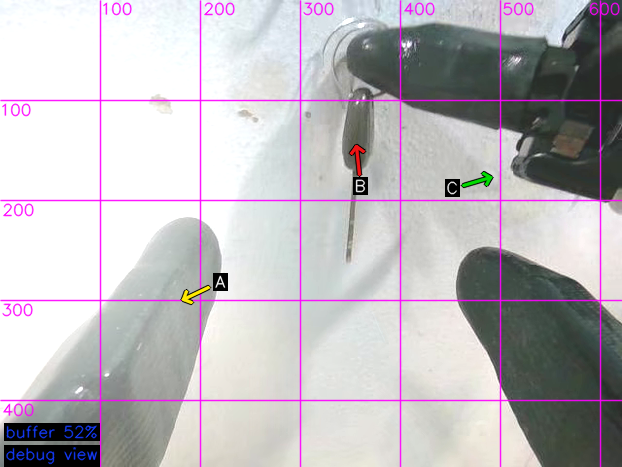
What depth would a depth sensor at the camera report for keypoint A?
The camera is 3.0 inches from keypoint A.
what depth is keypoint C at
Around 9.6 inches.
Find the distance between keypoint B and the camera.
The camera is 7.4 inches from keypoint B.
